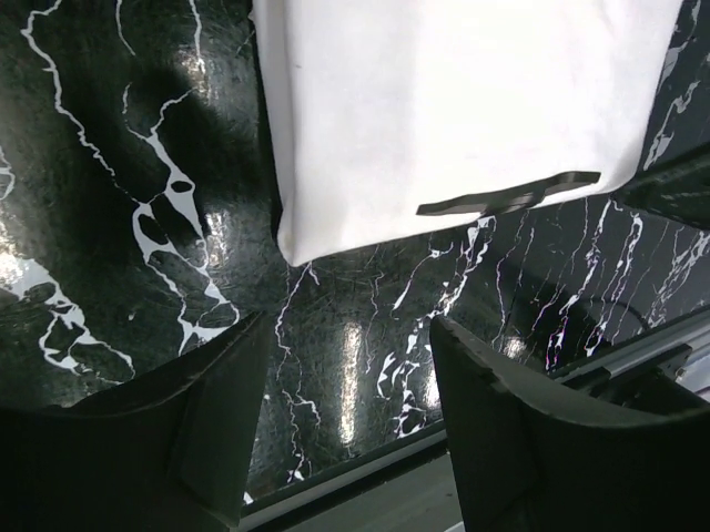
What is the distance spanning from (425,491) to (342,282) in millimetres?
239

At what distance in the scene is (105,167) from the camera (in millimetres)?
145

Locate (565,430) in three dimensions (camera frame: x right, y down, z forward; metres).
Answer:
(0.027, 0.021, 0.056)

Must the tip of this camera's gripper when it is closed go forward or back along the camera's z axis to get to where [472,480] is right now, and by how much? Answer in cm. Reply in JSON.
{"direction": "back", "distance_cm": 5.0}

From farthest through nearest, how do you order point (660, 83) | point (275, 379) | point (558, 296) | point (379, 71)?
point (558, 296) > point (660, 83) > point (275, 379) > point (379, 71)

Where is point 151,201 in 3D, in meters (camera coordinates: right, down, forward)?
(-0.075, -0.025, 0.157)

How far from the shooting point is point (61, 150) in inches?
5.38

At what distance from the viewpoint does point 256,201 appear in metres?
0.18

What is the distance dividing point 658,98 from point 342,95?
0.820 ft

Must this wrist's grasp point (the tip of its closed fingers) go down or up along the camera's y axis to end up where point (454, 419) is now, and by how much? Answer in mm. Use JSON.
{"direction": "down", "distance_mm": 21}

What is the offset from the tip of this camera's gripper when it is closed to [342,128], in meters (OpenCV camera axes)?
(-0.003, -0.070, 0.004)

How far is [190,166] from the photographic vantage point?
15.8 centimetres

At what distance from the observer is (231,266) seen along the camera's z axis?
18.4 cm

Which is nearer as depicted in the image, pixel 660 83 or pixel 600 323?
pixel 660 83

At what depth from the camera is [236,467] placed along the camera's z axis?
0.11 meters

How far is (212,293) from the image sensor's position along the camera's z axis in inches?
7.30

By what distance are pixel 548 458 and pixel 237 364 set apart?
2.90 inches

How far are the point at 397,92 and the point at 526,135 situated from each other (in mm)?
74

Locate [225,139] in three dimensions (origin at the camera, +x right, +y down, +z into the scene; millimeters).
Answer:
(-49, -49, 160)

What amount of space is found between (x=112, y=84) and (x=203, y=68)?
0.095 feet

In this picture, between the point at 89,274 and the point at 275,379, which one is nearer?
the point at 89,274

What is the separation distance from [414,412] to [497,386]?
0.23m

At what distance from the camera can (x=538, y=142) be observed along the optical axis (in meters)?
0.20

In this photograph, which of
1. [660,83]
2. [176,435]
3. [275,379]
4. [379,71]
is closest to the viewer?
[176,435]

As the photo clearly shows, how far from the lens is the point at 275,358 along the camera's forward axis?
0.22 m

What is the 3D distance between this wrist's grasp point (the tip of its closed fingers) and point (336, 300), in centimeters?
7.4
